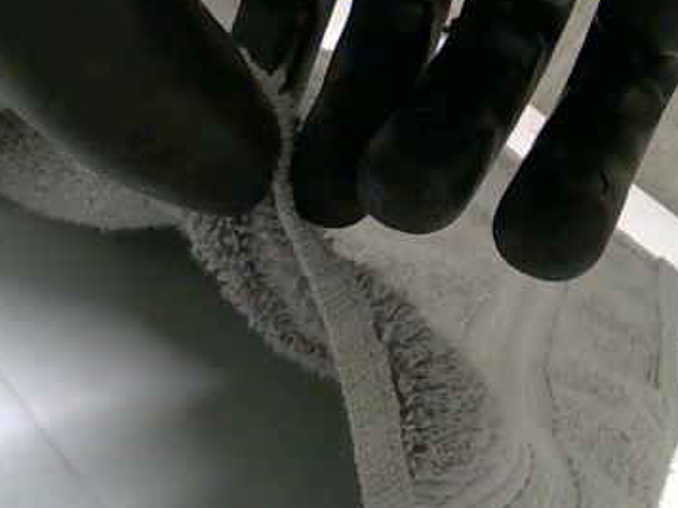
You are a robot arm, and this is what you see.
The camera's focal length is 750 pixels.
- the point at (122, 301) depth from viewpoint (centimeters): 22.9
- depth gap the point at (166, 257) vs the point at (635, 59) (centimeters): 13.2
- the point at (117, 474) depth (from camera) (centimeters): 18.8
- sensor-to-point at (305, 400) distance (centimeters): 23.5
